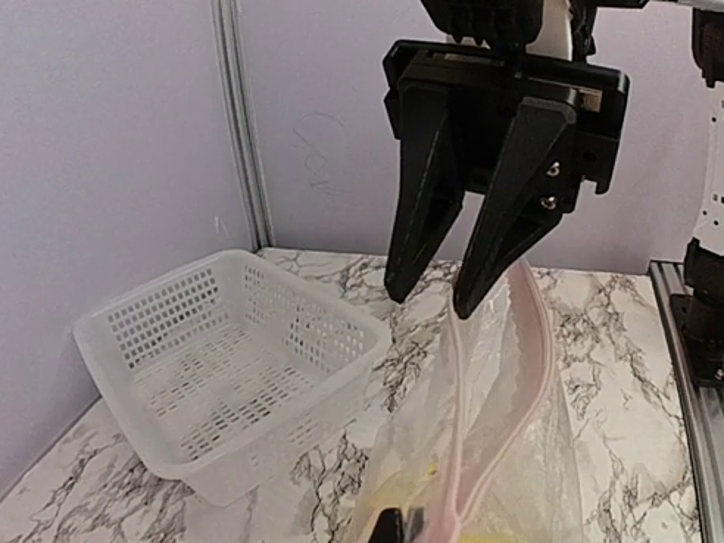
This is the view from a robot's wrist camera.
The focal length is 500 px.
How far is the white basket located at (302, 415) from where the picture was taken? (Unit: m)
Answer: 0.398 m
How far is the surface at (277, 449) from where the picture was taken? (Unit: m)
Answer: 0.431 m
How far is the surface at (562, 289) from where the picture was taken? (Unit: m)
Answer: 0.700 m
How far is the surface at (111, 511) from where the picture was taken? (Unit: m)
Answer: 0.428 m
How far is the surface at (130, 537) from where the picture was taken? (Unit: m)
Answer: 0.400 m
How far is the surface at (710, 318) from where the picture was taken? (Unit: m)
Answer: 0.501 m
